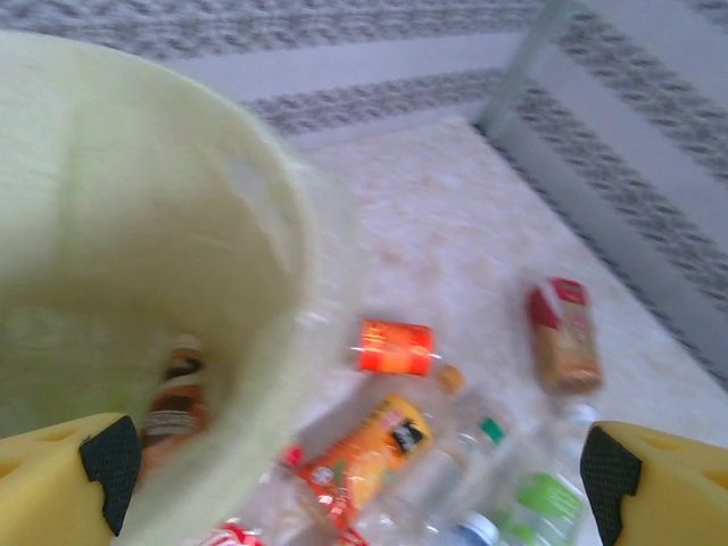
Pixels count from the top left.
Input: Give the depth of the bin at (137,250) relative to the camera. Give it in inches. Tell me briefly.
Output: Estimated at 13.9 inches.
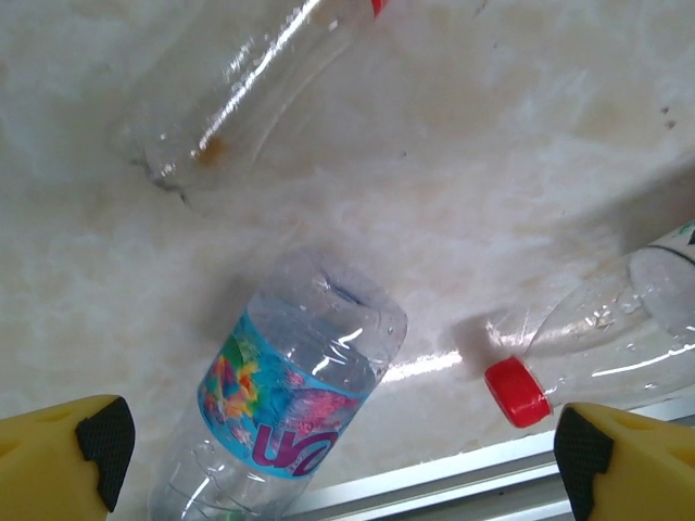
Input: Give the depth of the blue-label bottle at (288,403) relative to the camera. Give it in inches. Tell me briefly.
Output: Estimated at 6.6 inches.
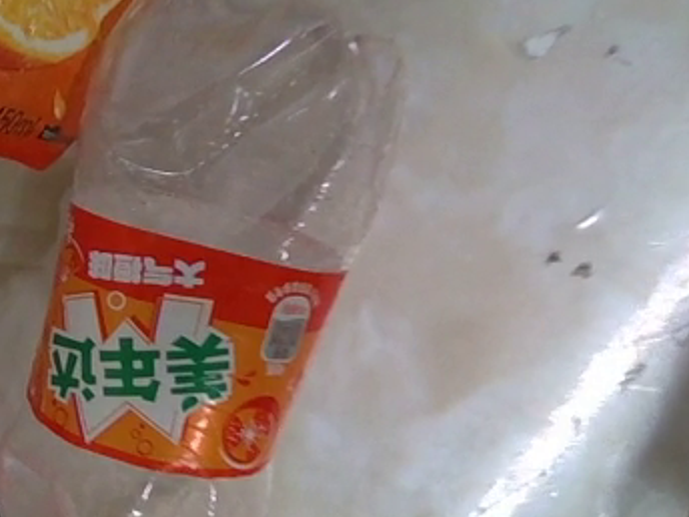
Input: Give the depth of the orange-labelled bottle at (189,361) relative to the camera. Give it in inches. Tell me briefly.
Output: Estimated at 5.4 inches.
